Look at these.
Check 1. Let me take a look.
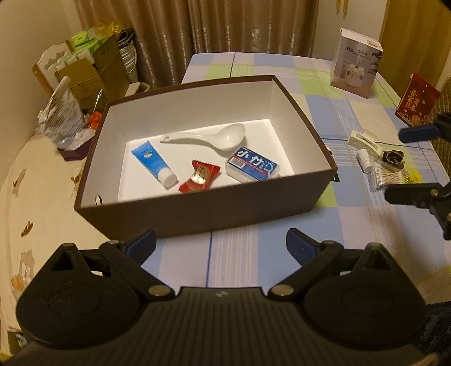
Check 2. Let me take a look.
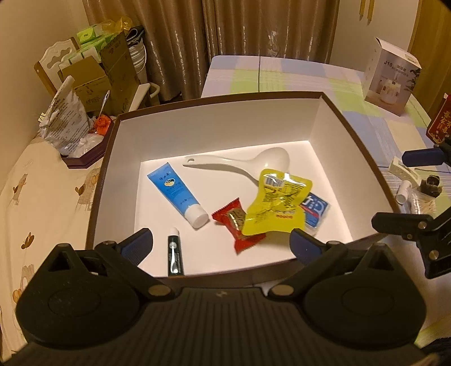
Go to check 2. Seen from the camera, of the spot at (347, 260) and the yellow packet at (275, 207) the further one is the yellow packet at (275, 207).
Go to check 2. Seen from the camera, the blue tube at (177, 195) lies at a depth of 32 cm.
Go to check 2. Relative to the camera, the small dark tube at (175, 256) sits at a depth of 27 cm.
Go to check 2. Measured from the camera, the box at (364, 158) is 23 cm away.
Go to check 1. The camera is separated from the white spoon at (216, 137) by 42 cm.
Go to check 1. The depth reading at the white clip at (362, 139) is 39 cm.
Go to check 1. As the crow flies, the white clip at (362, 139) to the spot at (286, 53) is 142 cm.
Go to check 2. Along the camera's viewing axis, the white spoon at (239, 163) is 35 cm out.
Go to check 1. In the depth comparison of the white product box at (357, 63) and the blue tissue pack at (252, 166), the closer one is the blue tissue pack.
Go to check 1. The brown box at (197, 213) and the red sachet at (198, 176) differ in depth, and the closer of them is the brown box.
